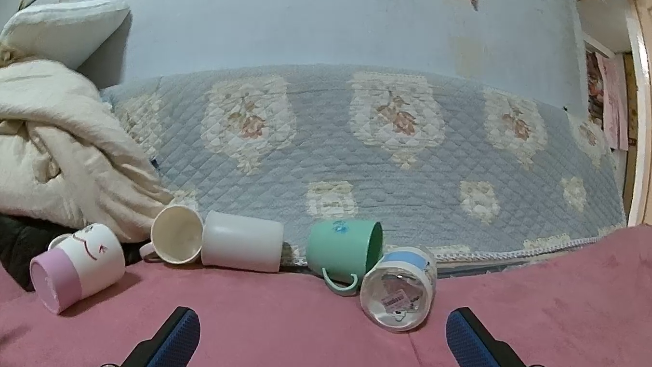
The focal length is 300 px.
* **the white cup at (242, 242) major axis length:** 108 millimetres.
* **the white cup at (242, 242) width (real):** 71 millimetres.
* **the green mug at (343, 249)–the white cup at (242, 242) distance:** 135 millimetres.
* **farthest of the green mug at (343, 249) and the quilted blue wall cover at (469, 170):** The quilted blue wall cover.
